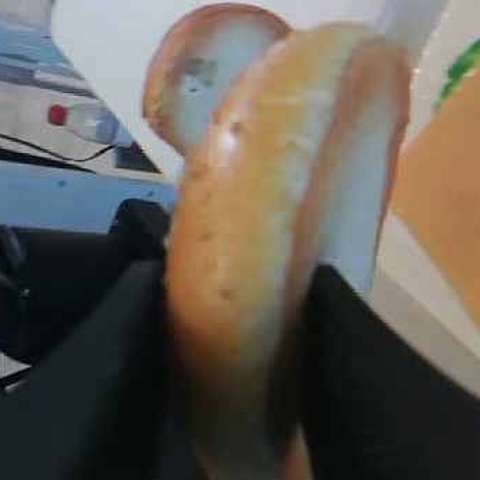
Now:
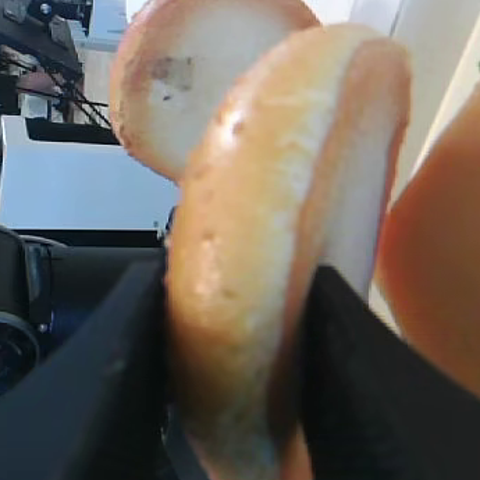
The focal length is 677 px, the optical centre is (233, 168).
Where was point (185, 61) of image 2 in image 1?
[211, 63]
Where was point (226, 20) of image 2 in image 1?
[242, 35]
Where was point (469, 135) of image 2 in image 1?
[458, 103]
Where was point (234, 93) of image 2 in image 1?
moved
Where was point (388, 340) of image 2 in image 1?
on the gripper
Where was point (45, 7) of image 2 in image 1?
out of view
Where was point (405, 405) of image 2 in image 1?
on the gripper
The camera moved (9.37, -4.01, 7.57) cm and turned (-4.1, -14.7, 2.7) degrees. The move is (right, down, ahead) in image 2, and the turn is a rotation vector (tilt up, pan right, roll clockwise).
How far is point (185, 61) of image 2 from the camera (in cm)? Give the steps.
Match in image 1: (211, 63)
Lens distortion: small
Corrected for the turn = (211, 63) rotated by (4.1, 14.7, -2.7) degrees = (382, 6)
Disparity in x = 382 − 185 = 197 px
Pixels from centre = 382 − 233 = 149 px
Depth = (focal length × move right − pixels from centre × move ahead) / disparity = (677 × 9.37 − 149 × 7.57) / 197 = (6343.49 − 1127.93) / 197 = 5215.56 / 197 = 26.5 cm
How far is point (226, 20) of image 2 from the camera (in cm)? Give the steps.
Match in image 1: (242, 35)
Lens distortion: small
Corrected for the turn = (242, 35) rotated by (4.1, 14.7, -2.7) degrees = (414, -27)
Disparity in x = 414 − 226 = 188 px
Pixels from centre = 414 − 233 = 181 px
Depth = (focal length × move right − pixels from centre × move ahead) / disparity = (677 × 9.37 − 181 × 7.57) / 188 = (6343.49 − 1370.17) / 188 = 4973.32 / 188 = 26.5 cm
